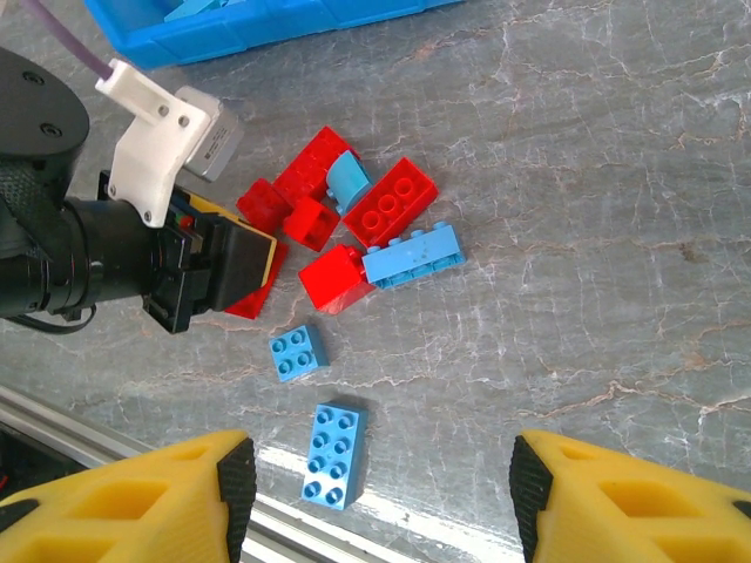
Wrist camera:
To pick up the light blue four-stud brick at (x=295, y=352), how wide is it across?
3.7 centimetres
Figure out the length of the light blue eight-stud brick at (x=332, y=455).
6.6 centimetres
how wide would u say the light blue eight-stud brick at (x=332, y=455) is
3.7 centimetres
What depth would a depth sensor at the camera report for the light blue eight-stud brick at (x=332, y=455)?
30.5 centimetres
